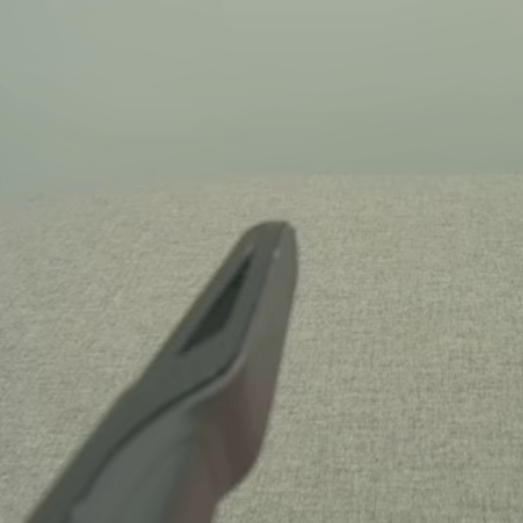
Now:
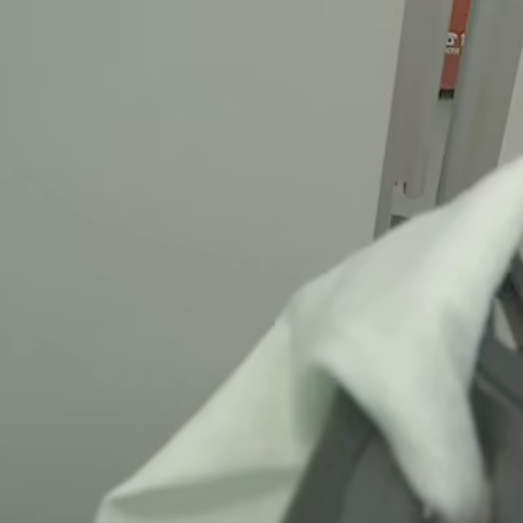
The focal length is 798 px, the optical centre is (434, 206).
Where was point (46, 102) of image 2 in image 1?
out of view
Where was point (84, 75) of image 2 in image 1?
out of view
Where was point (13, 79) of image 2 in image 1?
out of view
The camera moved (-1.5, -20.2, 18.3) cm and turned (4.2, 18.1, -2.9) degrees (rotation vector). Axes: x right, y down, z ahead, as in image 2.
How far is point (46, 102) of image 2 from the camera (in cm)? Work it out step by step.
Match in image 1: out of view, so can't triangulate
Estimated depth ~ 46.2 cm
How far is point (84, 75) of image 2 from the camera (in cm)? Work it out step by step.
Match in image 1: out of view, so can't triangulate
Estimated depth ~ 46.3 cm
